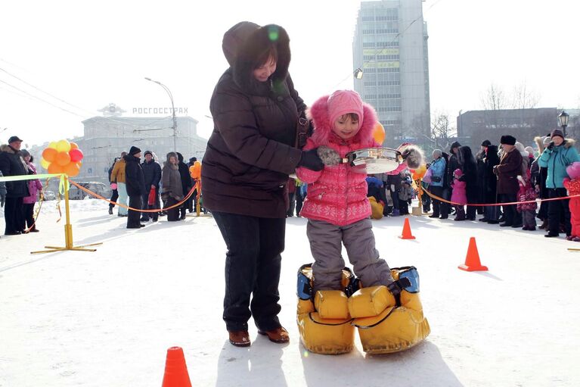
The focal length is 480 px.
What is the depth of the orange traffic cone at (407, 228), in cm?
852.3
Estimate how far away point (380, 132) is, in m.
5.312
